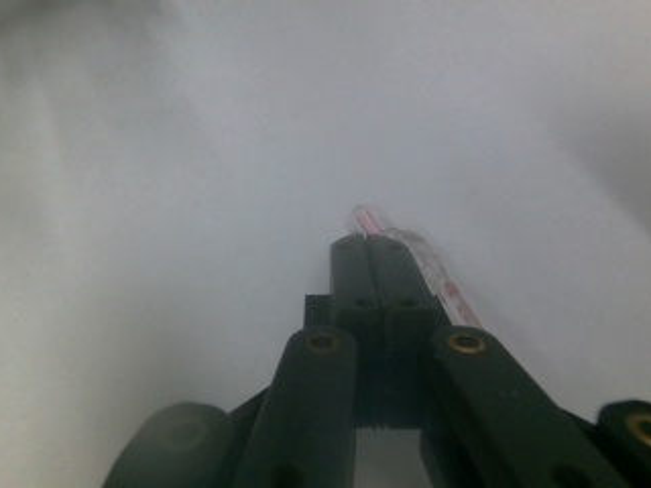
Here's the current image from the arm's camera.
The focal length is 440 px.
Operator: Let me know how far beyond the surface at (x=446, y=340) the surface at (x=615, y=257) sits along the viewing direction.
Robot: roughly 4.1 centimeters
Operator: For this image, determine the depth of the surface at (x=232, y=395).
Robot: roughly 10.6 centimeters
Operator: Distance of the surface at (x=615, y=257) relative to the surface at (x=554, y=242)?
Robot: roughly 1.5 centimeters
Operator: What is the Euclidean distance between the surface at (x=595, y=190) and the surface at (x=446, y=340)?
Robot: roughly 7.9 centimeters
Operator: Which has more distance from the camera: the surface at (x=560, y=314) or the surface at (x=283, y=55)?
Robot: the surface at (x=283, y=55)
